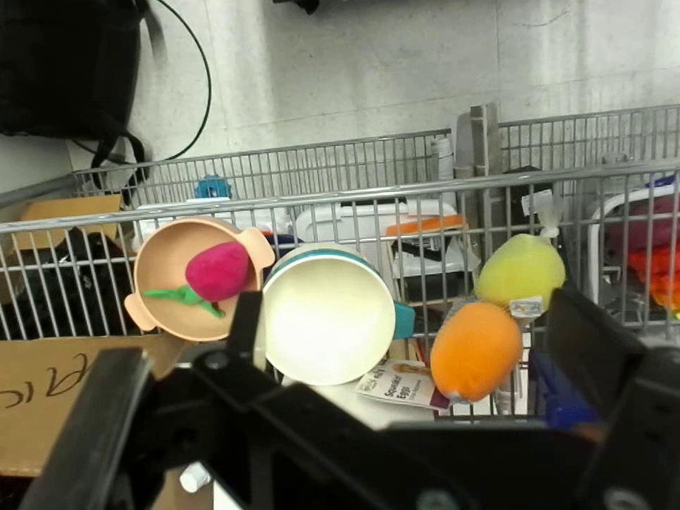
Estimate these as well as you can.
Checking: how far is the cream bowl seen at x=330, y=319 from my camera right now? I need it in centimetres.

49.0

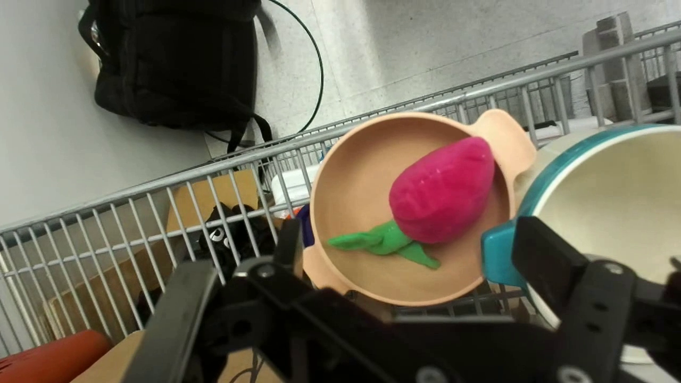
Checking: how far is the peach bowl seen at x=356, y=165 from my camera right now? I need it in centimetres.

25.8

